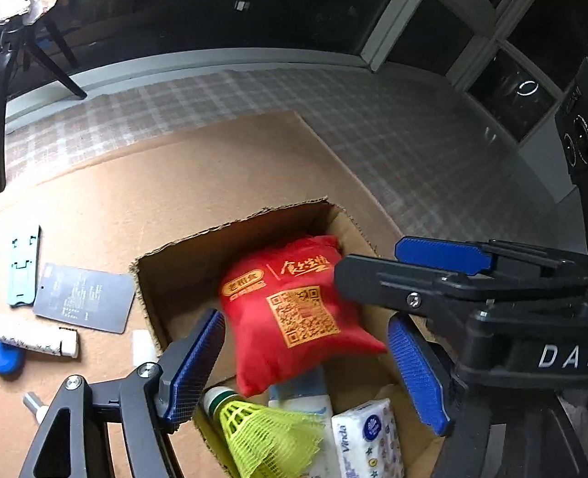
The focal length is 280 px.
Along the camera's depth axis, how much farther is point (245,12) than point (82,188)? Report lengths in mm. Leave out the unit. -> 181
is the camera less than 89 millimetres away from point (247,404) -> No
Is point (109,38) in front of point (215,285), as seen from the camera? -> No
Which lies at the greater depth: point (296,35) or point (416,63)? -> point (416,63)
